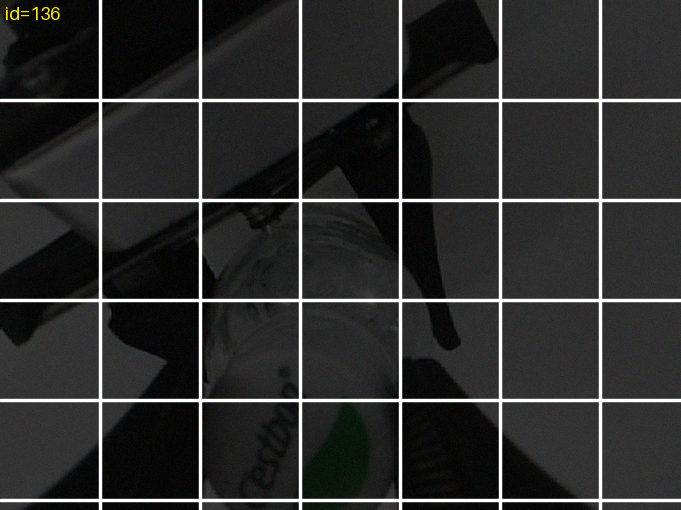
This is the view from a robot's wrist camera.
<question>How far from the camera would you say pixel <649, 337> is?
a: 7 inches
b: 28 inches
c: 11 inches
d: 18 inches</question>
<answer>c</answer>
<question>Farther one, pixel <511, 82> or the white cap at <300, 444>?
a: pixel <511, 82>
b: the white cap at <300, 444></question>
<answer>a</answer>
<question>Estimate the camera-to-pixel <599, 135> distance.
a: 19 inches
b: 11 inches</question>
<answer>b</answer>
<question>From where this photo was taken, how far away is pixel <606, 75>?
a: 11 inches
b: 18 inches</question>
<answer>a</answer>
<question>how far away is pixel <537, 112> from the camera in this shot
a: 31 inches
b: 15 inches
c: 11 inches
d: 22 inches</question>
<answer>c</answer>
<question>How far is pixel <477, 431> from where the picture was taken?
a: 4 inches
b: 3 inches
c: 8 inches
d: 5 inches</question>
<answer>a</answer>
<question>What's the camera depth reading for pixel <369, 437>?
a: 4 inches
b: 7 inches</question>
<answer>a</answer>
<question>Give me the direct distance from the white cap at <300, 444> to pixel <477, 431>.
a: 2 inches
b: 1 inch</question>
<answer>b</answer>
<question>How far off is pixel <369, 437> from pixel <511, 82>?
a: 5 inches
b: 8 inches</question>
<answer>b</answer>
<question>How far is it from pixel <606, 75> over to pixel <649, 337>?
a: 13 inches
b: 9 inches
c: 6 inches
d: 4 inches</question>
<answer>d</answer>
